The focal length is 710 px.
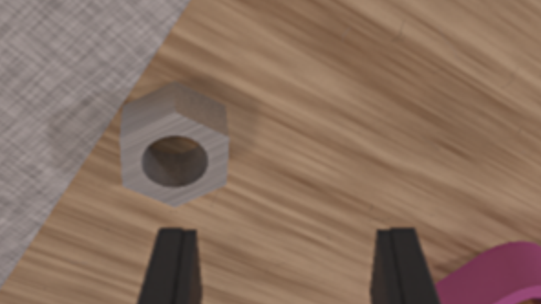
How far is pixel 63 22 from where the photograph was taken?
242mm

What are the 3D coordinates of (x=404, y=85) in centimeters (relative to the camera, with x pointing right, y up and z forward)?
(5.2, 2.6, 27.5)

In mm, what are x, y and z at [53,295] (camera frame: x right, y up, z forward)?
(-98, -65, 325)

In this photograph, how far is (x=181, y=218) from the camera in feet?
1.00

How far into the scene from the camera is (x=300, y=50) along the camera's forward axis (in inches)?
10.23

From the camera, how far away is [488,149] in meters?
0.30

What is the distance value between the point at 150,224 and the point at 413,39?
0.437ft

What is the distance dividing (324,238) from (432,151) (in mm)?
63

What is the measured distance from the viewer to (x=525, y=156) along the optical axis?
0.31m

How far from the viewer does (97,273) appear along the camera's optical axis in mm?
319

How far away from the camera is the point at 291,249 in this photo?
32.5 cm

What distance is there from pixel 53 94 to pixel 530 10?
6.99 inches

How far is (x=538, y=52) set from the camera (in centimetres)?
27.3

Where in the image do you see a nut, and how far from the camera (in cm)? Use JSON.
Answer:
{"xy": [174, 169], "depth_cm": 27.5}
